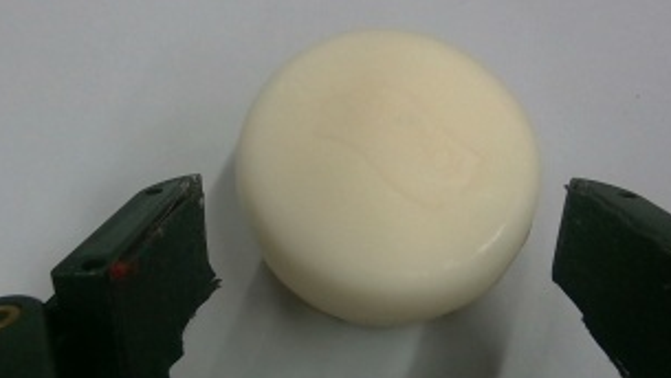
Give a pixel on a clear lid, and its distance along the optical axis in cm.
I can't see the clear lid here.
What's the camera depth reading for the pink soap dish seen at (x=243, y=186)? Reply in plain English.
I don't see any pink soap dish in this image.
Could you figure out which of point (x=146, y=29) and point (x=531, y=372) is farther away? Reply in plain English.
Farther: point (x=146, y=29)
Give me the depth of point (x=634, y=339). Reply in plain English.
Maybe 7.3 cm.
